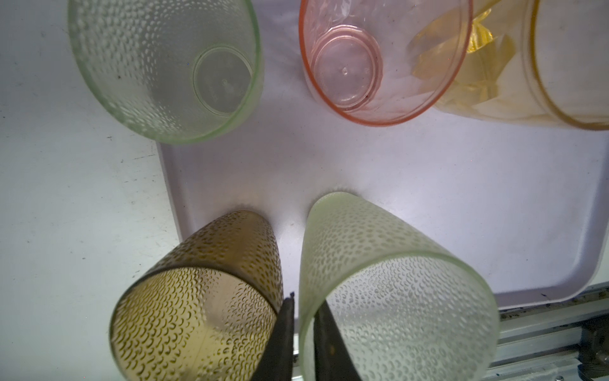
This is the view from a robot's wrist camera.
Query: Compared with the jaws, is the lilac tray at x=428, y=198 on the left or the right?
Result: right
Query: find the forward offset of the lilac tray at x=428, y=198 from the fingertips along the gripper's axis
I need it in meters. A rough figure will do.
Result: 0.10
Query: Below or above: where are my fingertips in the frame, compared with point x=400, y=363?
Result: above
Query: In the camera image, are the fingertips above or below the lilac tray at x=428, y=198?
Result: below
